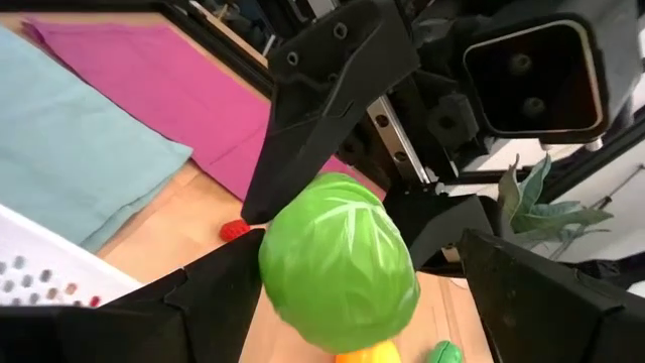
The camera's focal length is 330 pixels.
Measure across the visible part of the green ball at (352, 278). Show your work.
True span: about 4.6 cm
Edge pixels: (278, 215), (407, 325)
Span in pixels = sqrt((407 - 278)^2 + (325 - 215)^2) = 170 px
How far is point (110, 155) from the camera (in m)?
0.277
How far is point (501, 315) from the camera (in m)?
0.085
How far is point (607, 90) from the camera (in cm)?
10.9
